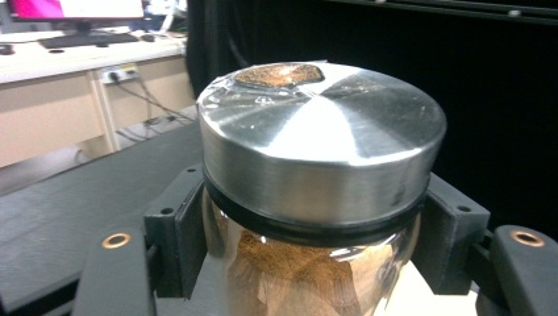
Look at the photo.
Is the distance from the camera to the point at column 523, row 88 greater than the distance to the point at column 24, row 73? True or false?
False
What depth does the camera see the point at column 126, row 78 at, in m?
1.52 m
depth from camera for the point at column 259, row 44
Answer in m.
1.41 m
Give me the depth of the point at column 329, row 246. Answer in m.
0.06 m
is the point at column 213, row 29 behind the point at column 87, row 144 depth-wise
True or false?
False
